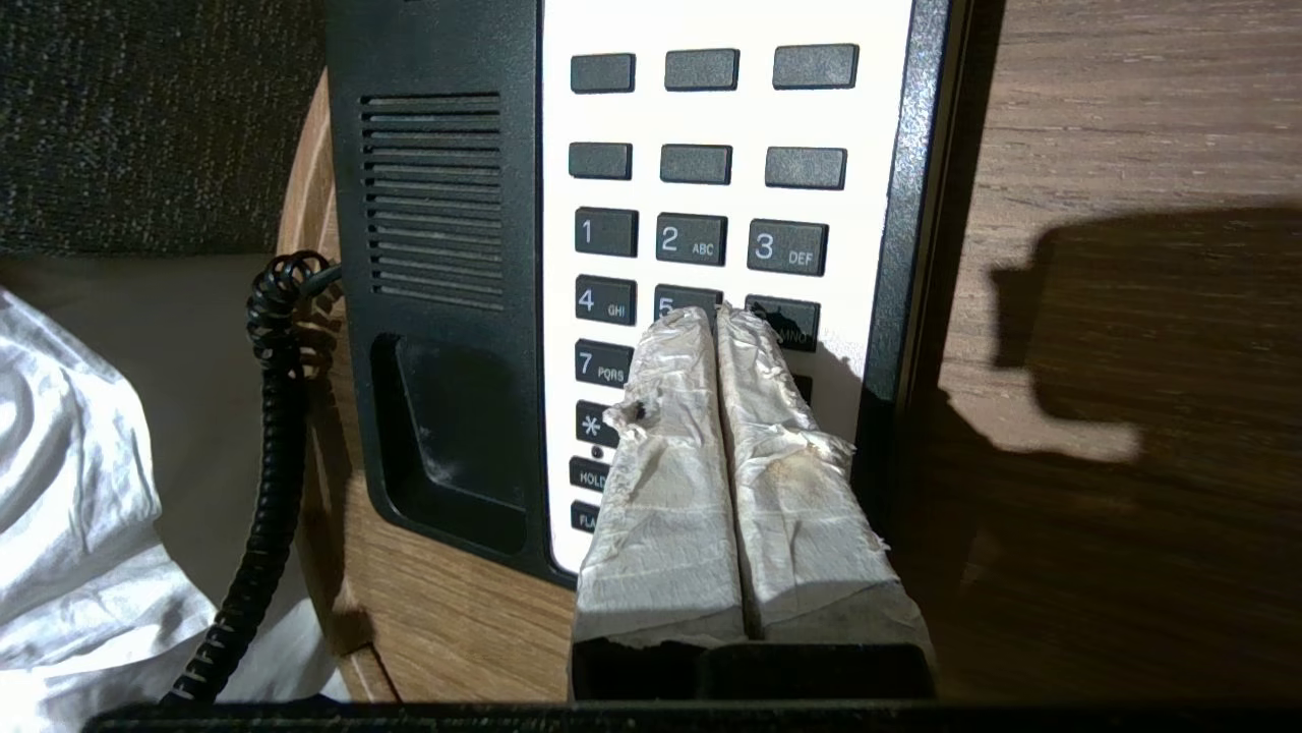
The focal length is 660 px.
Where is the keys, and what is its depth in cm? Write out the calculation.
Position in the image: (692, 238)
Endpoints: (656, 236), (725, 241)
Size in the image = sqrt((725 - 656)^2 + (241 - 236)^2) = 69 px
Actual size ≈ 1.5 cm
Distance = focal length * actual size / size in the image = 660 * 1.5 / 69 = 14.3 cm
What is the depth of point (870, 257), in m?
0.121
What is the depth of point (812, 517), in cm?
8.1
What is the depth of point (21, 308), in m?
0.381
